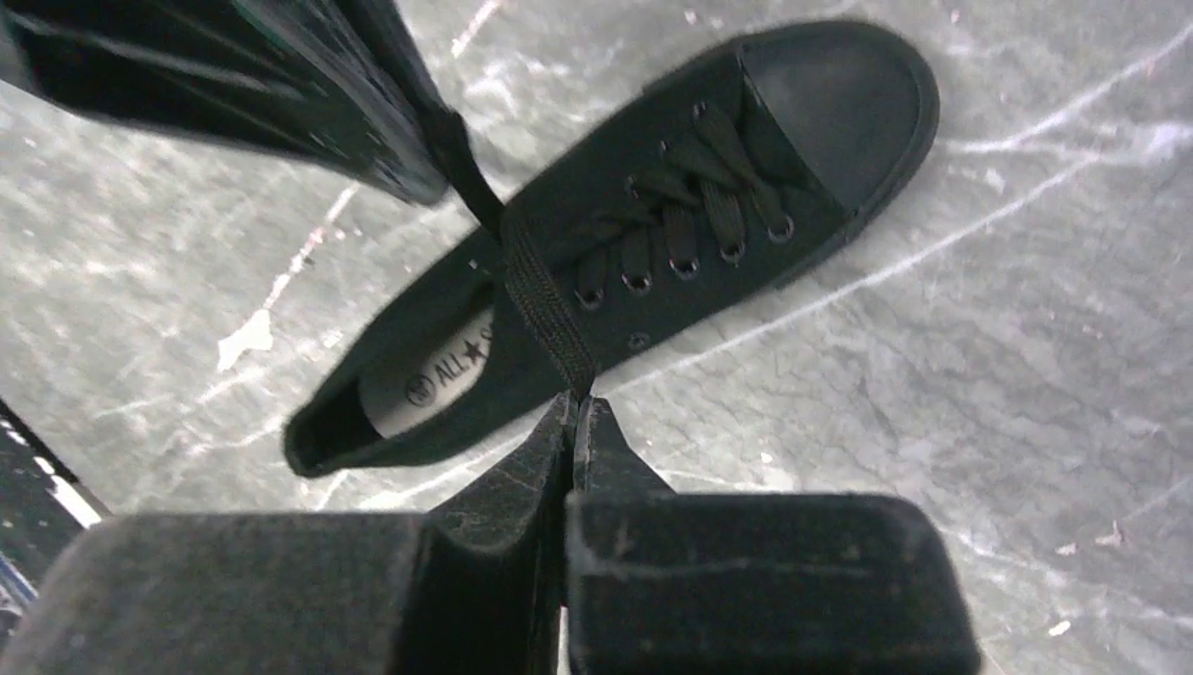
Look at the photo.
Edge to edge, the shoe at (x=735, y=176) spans 8 centimetres.
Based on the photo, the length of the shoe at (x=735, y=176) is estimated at 25 centimetres.
